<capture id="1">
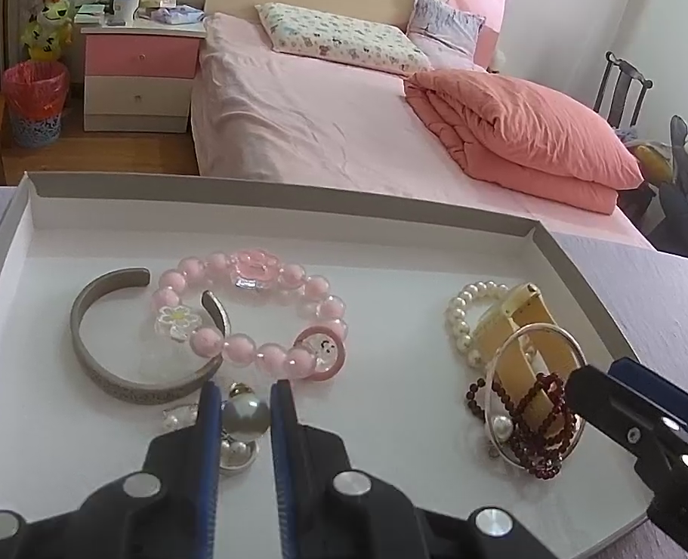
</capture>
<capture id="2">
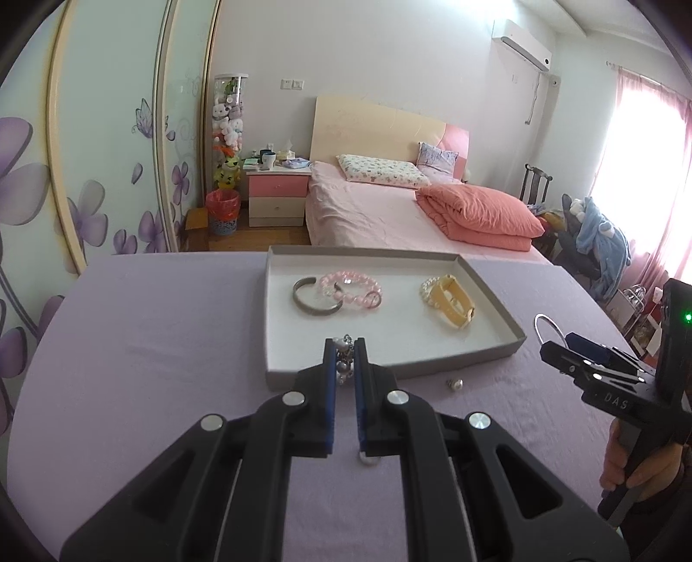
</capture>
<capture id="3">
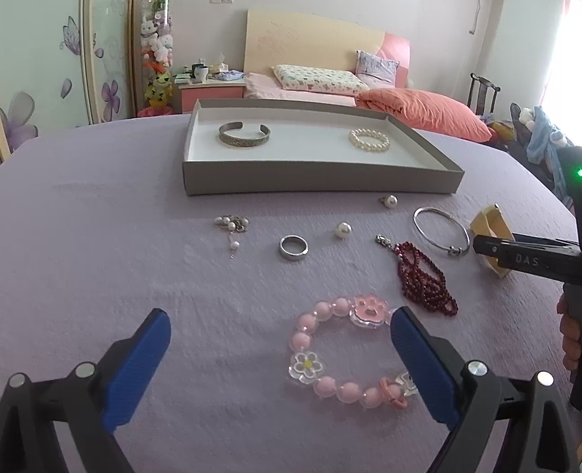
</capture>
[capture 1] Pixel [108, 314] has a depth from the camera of 17.7cm.
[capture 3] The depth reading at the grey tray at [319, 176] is 25.7cm.
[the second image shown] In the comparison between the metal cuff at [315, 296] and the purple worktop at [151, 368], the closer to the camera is the purple worktop.
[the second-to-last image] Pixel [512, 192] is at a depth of 268.4cm.
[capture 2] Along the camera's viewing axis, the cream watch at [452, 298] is 36.5cm out.
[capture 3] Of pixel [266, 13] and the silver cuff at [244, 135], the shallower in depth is the silver cuff at [244, 135].
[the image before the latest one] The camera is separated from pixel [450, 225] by 132.0cm.
